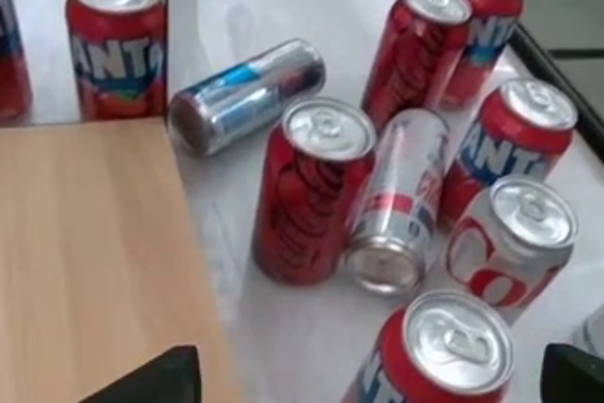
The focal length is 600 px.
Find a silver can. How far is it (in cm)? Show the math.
Pixel: (233, 103)
Edges: (233, 67), (261, 126)
Span in pixels = sqrt((261 - 233)^2 + (126 - 67)^2) = 65 px
Actual span: about 5.0 cm
Depth = focal length * actual span / span in pixels = 600 * 5.0 / 65 = 46.2 cm
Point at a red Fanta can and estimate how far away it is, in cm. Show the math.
Pixel: (114, 10)
Edges: (69, 43), (162, 39)
Span in pixels = sqrt((162 - 69)^2 + (43 - 39)^2) = 93 px
Actual span: about 6.0 cm
Depth = focal length * actual span / span in pixels = 600 * 6.0 / 93 = 38.7 cm
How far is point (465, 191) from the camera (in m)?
0.446
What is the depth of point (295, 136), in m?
0.333
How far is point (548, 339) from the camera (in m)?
0.434
